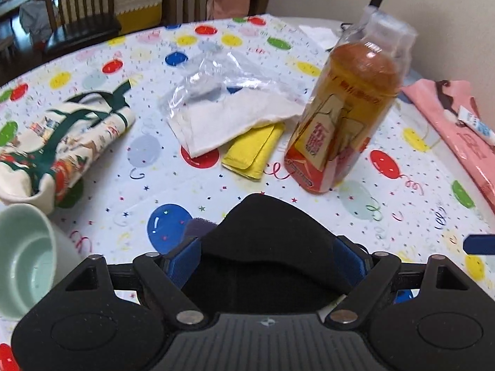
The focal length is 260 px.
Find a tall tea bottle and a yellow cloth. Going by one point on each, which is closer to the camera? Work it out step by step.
Tall tea bottle: pixel (343, 119), depth ≈ 19.5 cm
Yellow cloth: pixel (252, 149), depth ≈ 26.1 cm
Compare the depths: 19.5 < 26.1
Closer: tall tea bottle
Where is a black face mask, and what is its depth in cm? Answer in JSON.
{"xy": [266, 231], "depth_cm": 16.1}
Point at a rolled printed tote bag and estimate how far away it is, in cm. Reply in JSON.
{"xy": [60, 144], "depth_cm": 21.1}
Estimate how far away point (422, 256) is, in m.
0.252
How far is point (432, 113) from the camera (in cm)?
42.3
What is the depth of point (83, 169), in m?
0.184
